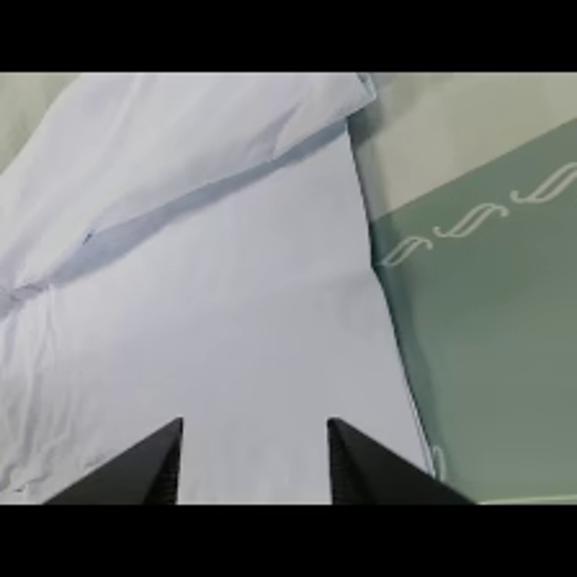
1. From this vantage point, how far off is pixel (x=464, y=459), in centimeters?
26.0 centimeters.
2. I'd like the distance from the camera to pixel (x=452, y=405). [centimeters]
26.0 centimeters.
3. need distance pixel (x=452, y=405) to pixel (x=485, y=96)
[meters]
0.129 meters.
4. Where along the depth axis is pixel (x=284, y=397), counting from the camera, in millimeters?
335 millimeters.
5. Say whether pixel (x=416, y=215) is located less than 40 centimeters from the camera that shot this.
Yes.
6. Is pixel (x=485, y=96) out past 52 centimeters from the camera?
No.
